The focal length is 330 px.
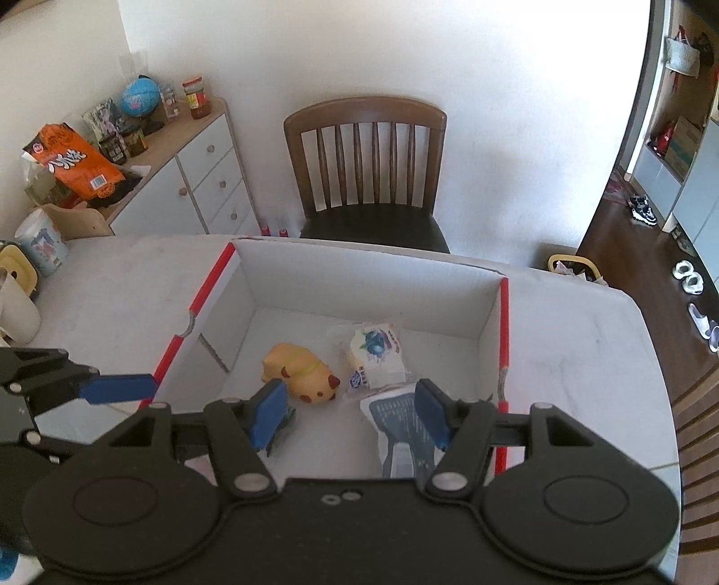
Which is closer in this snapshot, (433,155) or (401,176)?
(433,155)

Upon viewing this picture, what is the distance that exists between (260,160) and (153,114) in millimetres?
437

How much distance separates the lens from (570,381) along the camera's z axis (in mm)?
318

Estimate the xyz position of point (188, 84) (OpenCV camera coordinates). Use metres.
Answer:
(-0.490, -0.668, 0.751)

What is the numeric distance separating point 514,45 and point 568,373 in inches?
32.82

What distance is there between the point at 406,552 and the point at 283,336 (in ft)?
1.150

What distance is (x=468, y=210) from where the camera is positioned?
3.536ft

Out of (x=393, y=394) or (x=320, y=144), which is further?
(x=320, y=144)

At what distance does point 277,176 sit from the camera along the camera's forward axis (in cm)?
109.8

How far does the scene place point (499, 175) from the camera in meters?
0.944

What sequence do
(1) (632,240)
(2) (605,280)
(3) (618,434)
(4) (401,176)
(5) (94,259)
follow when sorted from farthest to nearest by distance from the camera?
(1) (632,240) > (2) (605,280) > (4) (401,176) > (5) (94,259) > (3) (618,434)

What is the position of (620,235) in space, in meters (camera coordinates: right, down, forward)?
(1.690, -0.454, 1.561)

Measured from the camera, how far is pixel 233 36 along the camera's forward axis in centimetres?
68.9

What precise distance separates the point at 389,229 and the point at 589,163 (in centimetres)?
71.7

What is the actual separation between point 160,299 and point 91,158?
36.3cm

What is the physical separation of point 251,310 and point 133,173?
0.521 meters

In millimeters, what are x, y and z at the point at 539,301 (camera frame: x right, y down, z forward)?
(244, -8, 386)

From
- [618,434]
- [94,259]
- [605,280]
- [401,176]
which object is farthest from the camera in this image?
[605,280]

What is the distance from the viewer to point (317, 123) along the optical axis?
31.99 inches

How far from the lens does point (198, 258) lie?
47.6 centimetres

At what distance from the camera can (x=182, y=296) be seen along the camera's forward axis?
431 millimetres

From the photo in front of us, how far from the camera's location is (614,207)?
1721 mm
